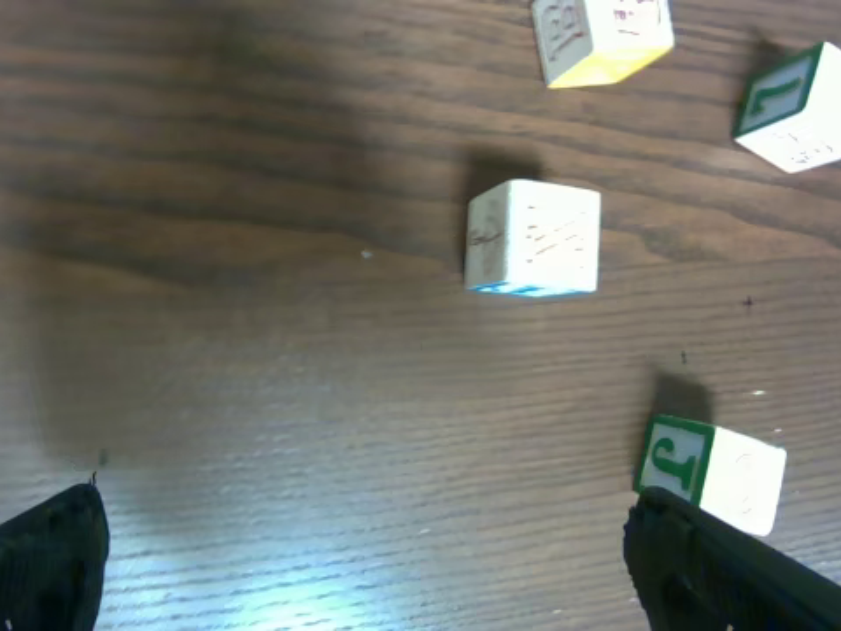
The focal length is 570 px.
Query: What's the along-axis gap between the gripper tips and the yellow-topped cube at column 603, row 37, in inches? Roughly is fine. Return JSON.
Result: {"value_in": 5}
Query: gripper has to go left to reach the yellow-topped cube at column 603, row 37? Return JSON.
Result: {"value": false}
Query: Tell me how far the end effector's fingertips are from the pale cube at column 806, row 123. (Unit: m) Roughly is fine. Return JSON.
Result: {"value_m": 0.21}
